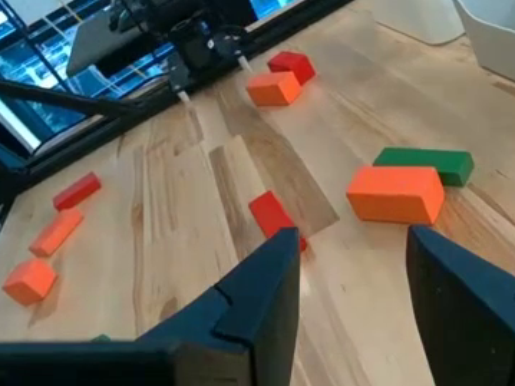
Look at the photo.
The green block located at (454, 164) lies roughly twenty-five centimetres from the fingertips.
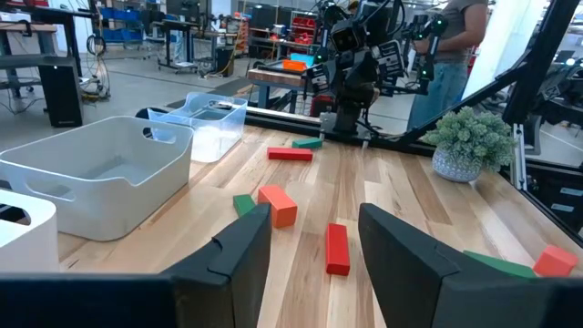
The red bar located at (337, 237) lies roughly twenty-six centimetres from the fingertips.
